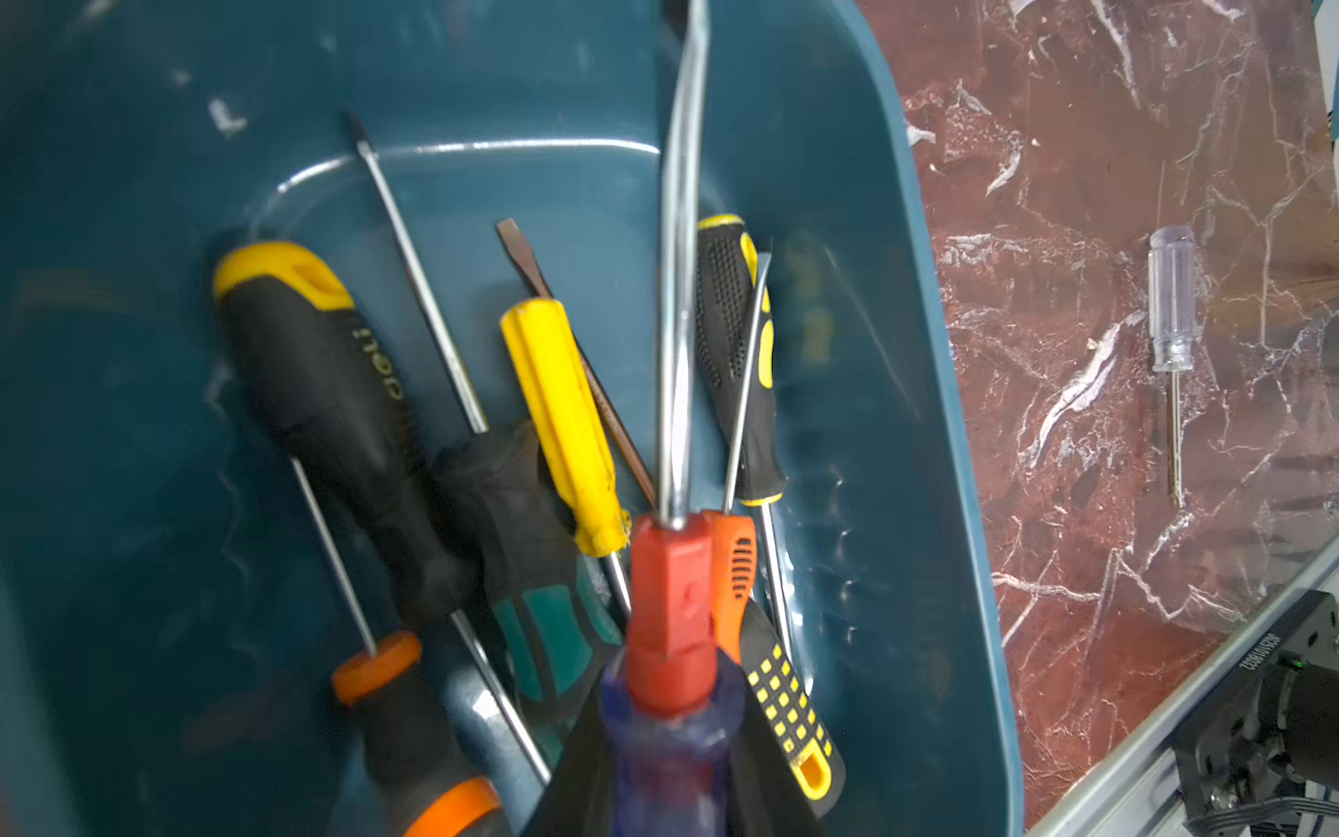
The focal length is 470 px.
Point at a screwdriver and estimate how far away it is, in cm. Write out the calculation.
Pixel: (1174, 239)
Edge pixels: (1172, 226), (1172, 496)
Size in pixels = 496 − 226 = 270 px
Real size ≈ 14.3 cm
Depth = focal length × real size / size in pixels = 470 × 14.3 / 270 = 24.9 cm
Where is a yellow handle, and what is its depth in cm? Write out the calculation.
Pixel: (541, 344)
Edge pixels: (527, 301), (611, 553)
Size in pixels = √((611 − 527)² + (553 − 301)²) = 266 px
Real size ≈ 6.7 cm
Depth = focal length × real size / size in pixels = 470 × 6.7 / 266 = 11.8 cm
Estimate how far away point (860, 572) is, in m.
0.15
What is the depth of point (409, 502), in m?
0.11
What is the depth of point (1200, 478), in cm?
28.4
